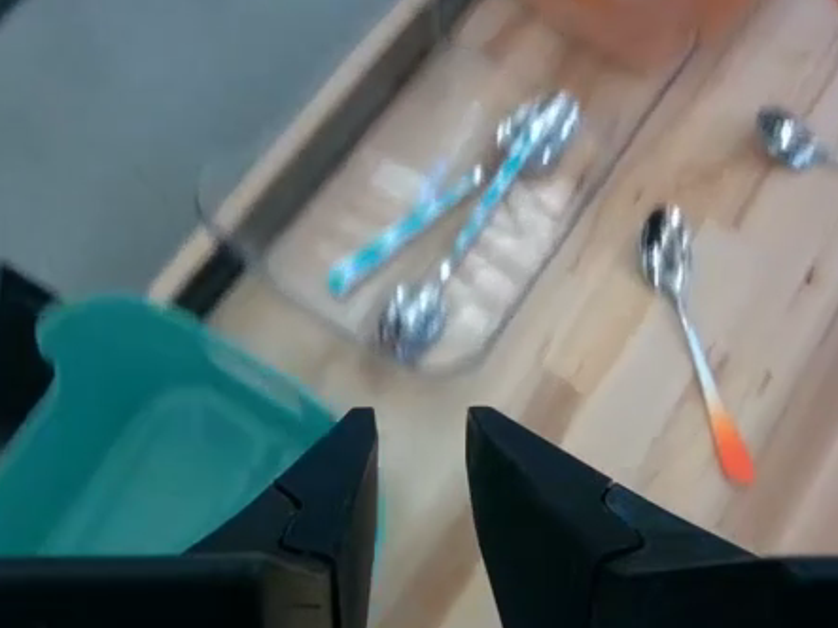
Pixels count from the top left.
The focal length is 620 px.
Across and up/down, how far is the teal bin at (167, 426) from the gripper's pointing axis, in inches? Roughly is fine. left 5 inches; down 5 inches
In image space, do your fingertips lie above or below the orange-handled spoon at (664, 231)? below
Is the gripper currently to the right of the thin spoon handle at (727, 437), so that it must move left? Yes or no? no
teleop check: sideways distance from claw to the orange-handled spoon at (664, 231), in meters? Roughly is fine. right 0.17 meters
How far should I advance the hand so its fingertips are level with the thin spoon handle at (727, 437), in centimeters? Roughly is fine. ~22 centimeters
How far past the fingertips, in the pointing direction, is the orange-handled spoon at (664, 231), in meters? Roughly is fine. ~0.28 meters
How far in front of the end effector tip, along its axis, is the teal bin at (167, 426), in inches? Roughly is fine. ~9 inches
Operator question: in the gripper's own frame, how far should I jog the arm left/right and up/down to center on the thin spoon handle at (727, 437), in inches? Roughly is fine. right 8 inches; down 5 inches
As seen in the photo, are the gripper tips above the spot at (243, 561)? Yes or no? yes
